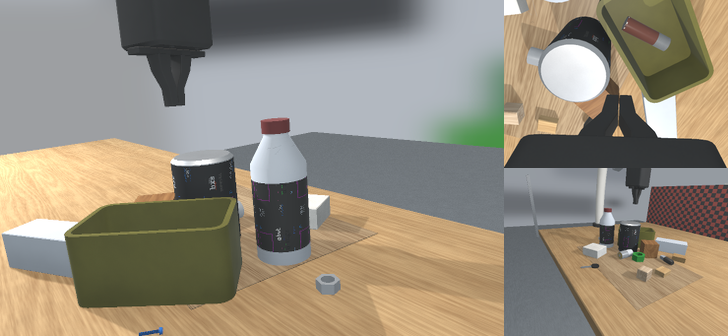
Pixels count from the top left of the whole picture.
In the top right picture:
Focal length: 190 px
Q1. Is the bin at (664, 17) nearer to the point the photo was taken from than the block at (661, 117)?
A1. Yes

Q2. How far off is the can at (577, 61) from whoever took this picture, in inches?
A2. Around 7.4 in

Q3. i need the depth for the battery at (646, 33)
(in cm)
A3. Around 26.2 cm

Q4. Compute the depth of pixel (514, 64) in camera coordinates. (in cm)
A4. Around 30.9 cm

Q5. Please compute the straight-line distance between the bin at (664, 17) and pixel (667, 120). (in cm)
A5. Around 16.4 cm

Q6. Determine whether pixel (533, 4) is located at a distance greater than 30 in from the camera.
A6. No

